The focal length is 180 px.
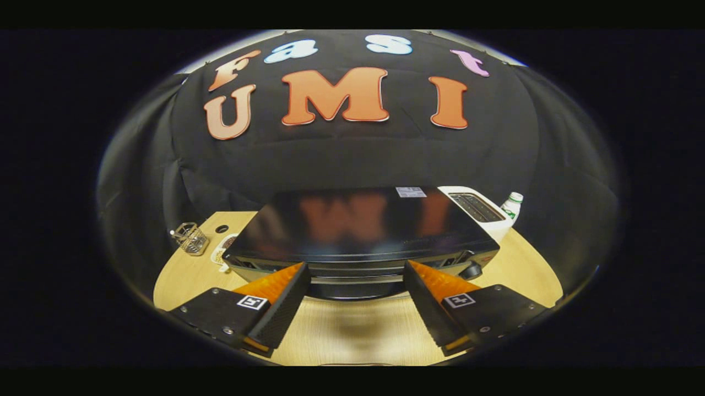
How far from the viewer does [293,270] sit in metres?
0.14

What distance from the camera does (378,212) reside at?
285 millimetres

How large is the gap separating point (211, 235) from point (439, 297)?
29.45 inches

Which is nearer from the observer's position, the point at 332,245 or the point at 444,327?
the point at 444,327

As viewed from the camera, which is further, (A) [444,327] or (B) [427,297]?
(B) [427,297]

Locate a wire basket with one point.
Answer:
(191,238)

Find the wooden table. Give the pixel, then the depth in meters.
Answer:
[357,335], 0.230 meters

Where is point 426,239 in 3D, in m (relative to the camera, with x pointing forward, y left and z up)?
(0.217, -0.089, -0.051)

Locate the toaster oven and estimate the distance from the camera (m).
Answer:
(361, 231), 0.238 m

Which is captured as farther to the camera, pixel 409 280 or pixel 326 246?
pixel 326 246

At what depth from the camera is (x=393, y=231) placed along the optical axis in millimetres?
237

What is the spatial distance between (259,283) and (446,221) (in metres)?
0.26

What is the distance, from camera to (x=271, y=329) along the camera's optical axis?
62mm

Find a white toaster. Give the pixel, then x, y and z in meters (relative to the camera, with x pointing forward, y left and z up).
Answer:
(480, 209), at (0.364, -0.299, -0.011)

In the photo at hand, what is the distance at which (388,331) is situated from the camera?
235 millimetres

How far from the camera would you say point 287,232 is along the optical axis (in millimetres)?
235

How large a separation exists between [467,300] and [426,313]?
0.104 ft

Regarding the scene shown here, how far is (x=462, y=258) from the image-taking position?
0.629 feet

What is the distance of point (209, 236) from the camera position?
0.50 metres

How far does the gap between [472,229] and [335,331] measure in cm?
29.9

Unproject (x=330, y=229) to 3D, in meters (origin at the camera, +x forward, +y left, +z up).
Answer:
(0.244, 0.037, -0.038)
